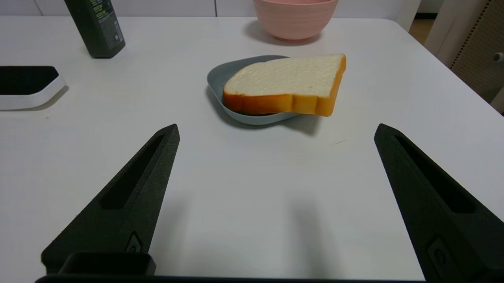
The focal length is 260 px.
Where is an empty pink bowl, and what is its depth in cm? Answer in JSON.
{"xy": [295, 17], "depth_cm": 40.6}
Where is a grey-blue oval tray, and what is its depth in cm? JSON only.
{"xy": [220, 74], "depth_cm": 33.4}
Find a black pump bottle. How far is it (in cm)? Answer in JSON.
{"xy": [96, 27], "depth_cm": 38.1}
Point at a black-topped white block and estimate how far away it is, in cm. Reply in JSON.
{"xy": [27, 84], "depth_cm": 30.7}
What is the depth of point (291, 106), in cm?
25.7
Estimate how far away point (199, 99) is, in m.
0.331
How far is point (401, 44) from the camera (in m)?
0.462
